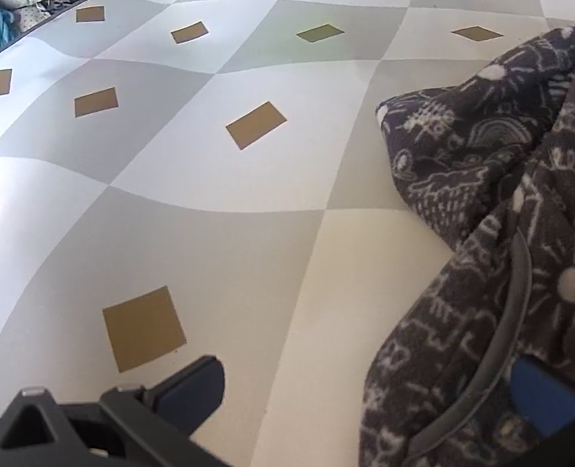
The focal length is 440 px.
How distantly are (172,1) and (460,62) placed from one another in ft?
1.527

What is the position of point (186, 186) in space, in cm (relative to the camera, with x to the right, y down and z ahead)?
(-7.4, -3.4, 31.7)

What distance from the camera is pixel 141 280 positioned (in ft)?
0.867

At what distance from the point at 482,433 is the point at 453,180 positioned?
133mm

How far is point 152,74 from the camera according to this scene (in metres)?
0.441

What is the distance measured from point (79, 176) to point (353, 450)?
281 mm

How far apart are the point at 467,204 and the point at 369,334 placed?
0.080 metres

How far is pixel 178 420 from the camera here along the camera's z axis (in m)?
0.112

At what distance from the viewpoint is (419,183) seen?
9.24 inches

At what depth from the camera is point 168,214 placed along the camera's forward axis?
299 millimetres

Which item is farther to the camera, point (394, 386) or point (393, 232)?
point (393, 232)

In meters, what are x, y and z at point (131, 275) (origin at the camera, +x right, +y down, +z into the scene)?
(-0.099, 0.025, 0.266)

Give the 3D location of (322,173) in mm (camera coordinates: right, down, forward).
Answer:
(23, -39, 290)

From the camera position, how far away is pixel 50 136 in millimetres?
358

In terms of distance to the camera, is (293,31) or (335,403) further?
(293,31)

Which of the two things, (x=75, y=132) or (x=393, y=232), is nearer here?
(x=393, y=232)

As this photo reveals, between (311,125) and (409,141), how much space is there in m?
0.106

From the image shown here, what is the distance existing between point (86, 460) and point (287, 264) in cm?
18.9

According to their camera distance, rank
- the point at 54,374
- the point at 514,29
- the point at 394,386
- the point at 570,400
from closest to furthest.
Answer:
the point at 570,400, the point at 394,386, the point at 54,374, the point at 514,29

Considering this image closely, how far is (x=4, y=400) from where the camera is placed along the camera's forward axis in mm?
202

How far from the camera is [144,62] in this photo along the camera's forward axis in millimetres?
461

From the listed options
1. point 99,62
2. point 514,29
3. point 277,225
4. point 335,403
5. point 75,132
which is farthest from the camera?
point 99,62

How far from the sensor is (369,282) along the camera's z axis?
224 mm
